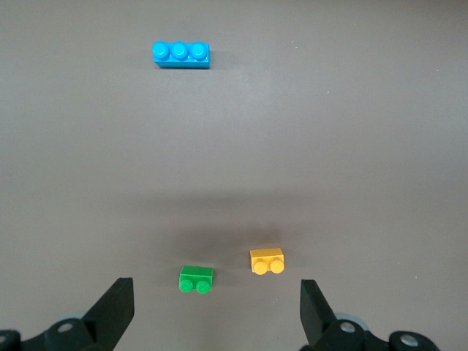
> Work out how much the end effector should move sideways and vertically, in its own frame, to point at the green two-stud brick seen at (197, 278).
In the gripper's own frame, pointing the fingers straight at the green two-stud brick seen at (197, 278) calls for a shift of 6.5 centimeters to the left and 16.1 centimeters down.
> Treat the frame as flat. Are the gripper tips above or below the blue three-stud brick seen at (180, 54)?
In the frame, the gripper tips are below the blue three-stud brick seen at (180, 54).
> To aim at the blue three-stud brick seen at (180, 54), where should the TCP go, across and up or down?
You'd go 8.3 centimeters to the left and 24.2 centimeters up.
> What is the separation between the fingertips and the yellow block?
It's 39.6 centimeters.
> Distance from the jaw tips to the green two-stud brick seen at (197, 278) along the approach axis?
It's 36.4 centimeters.
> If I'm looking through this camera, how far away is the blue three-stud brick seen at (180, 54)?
About 47.2 centimeters.
